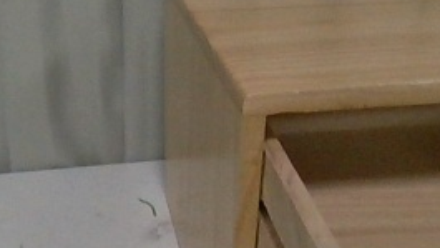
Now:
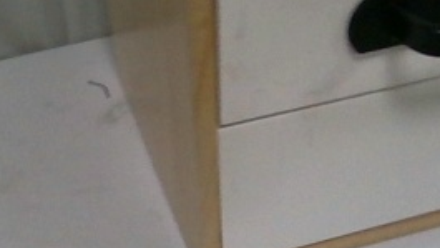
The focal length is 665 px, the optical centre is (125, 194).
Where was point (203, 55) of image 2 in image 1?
[248, 189]
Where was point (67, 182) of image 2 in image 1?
out of view
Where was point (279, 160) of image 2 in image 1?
out of view
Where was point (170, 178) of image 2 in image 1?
out of view
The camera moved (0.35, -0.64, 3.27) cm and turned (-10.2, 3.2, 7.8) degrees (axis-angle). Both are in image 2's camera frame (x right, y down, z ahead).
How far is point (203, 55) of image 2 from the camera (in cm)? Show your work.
In image 1: (248, 189)
Lens distortion: small
With the camera's turn undone = (248, 189) rotated by (10.2, -3.2, -7.8) degrees = (202, 56)
Disparity in x = 202 - 203 = -1 px, too small to triangulate
Estimated depth ~ 28.9 cm
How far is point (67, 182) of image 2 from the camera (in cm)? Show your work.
In image 1: out of view, so can't triangulate
Estimated depth ~ 49.1 cm
